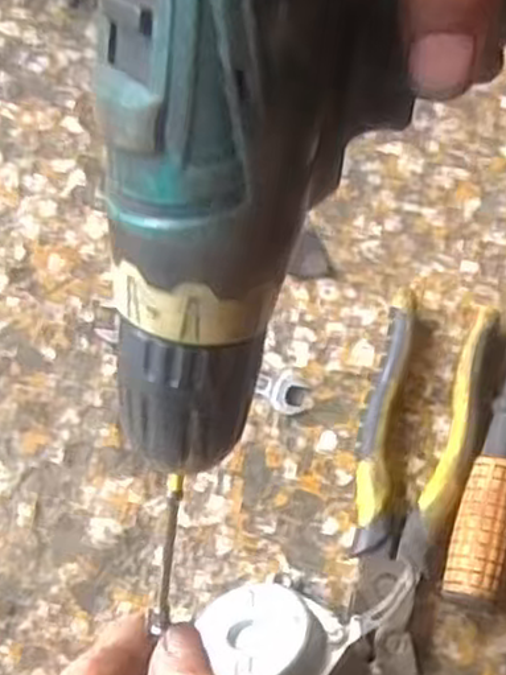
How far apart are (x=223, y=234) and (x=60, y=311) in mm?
284

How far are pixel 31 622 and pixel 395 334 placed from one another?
8.95 inches

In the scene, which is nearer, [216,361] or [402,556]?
[216,361]

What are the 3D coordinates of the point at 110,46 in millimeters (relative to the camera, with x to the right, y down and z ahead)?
(-33, -66, 226)

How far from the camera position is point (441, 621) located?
0.449 meters

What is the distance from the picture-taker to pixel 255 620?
36.3 cm

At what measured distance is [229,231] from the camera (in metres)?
0.227

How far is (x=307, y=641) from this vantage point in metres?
0.351

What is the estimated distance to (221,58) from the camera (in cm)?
20.7

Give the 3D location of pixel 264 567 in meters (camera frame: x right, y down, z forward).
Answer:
(0.006, 0.113, 0.457)

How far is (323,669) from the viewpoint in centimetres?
34.7

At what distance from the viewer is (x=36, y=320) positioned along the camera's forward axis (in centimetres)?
49.4

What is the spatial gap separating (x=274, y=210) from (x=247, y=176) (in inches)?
0.51

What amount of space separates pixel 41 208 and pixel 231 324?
29.7 centimetres

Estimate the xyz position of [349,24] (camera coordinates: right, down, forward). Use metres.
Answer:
(0.021, -0.069, 0.222)

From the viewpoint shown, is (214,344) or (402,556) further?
(402,556)

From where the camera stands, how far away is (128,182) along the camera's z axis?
22.8cm

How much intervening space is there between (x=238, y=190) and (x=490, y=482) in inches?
10.61

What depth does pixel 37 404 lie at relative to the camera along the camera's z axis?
0.481 metres

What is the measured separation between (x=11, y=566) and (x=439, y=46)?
32.8 cm
